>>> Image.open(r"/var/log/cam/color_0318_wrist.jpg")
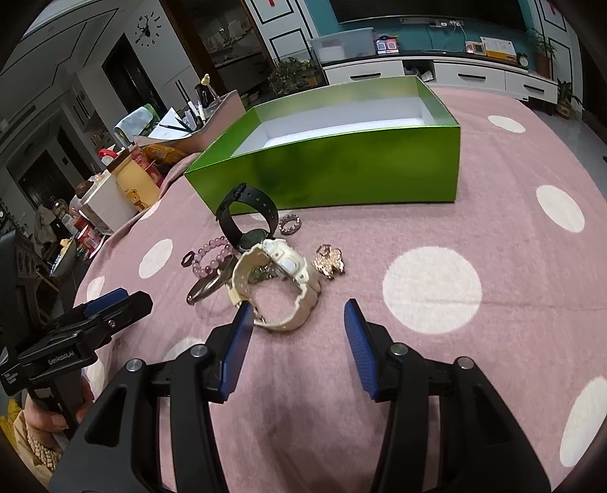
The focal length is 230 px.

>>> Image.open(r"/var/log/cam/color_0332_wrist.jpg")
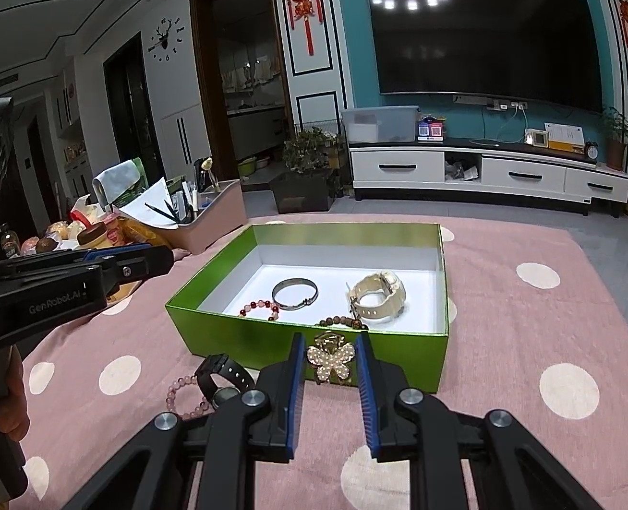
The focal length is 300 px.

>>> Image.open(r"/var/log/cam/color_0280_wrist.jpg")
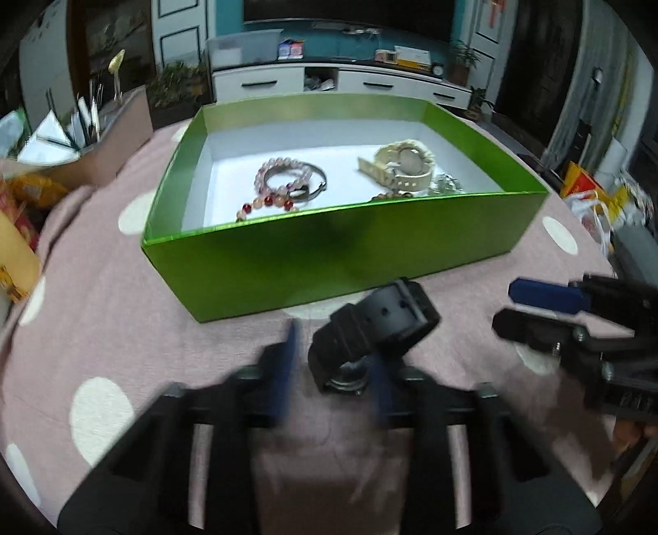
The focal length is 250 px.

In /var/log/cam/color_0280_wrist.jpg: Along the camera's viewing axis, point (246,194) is 22.1 cm out.
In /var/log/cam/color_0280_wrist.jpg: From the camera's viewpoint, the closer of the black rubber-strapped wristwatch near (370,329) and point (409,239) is the black rubber-strapped wristwatch near (370,329).
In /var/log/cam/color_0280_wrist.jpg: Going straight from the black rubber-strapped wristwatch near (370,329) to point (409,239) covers 6.4 cm.
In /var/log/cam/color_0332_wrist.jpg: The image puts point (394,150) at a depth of 171.1 cm.
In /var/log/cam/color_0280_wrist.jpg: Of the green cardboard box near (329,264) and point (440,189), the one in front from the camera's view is the green cardboard box near (329,264).
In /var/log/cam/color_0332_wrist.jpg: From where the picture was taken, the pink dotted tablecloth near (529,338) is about 24.6 cm away.
